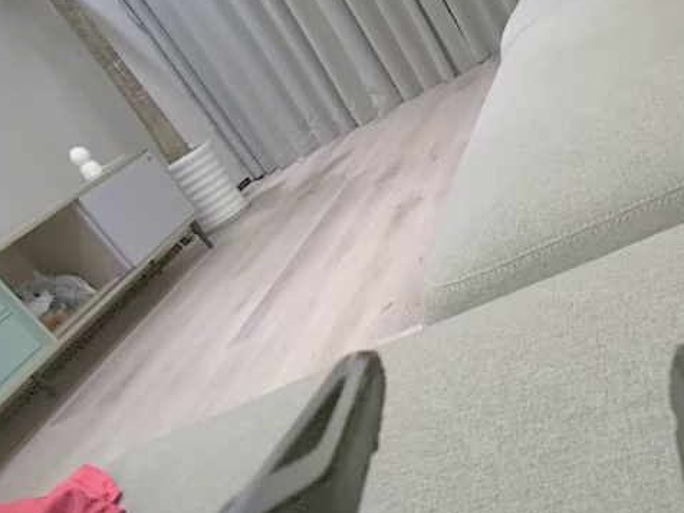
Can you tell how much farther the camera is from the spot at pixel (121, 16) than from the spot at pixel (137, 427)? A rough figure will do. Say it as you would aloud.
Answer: two hundred twenty-nine centimetres
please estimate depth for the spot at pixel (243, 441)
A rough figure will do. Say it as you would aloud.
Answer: fifty-three centimetres
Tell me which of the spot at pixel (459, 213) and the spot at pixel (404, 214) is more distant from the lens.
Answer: the spot at pixel (404, 214)
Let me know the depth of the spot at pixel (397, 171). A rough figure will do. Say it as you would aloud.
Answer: two hundred sixty-nine centimetres
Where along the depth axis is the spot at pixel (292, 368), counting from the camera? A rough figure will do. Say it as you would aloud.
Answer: one hundred sixty-seven centimetres
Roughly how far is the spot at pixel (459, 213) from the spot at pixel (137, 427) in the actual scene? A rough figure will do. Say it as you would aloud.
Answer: one hundred forty-two centimetres
